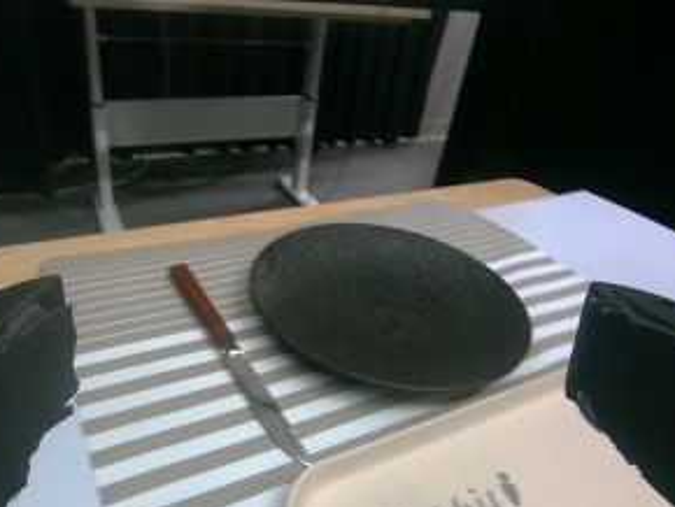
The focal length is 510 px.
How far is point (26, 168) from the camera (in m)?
1.60
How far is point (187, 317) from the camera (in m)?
0.37
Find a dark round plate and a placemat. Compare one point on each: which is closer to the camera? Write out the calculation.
Dark round plate: pixel (389, 308), depth: about 38.8 cm
Placemat: pixel (194, 475), depth: about 26.0 cm
Comparison: 26.0 < 38.8
Closer to the camera: placemat
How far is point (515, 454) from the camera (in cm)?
28.8
